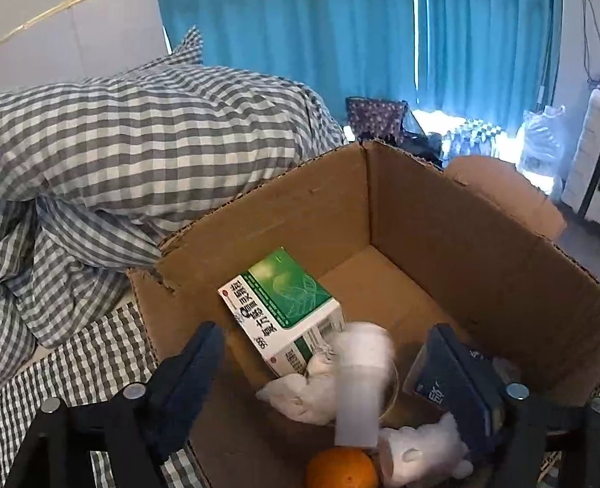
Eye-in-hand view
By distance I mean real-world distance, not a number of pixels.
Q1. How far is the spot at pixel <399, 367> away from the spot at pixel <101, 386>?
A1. Around 350 millimetres.

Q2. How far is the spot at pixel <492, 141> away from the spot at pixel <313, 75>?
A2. Around 1027 millimetres.

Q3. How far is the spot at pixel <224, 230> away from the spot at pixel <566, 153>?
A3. Around 1711 millimetres.

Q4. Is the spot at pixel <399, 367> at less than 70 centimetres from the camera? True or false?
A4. True.

